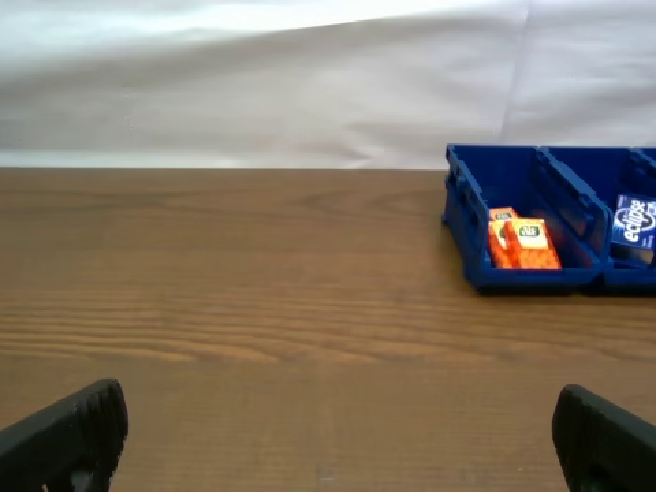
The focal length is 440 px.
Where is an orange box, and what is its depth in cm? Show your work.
Pixel: (529, 243)
Endpoints: (507, 243), (552, 243)
Size in the image = 552 − 507 = 45 px
True size ≈ 3.7 cm
Distance from the camera = focal length × true size ÷ size in the image = 440 × 3.7 ÷ 45 = 36.2 cm
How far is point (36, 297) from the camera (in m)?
0.382
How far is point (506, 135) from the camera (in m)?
0.567
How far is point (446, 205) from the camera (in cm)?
47.9
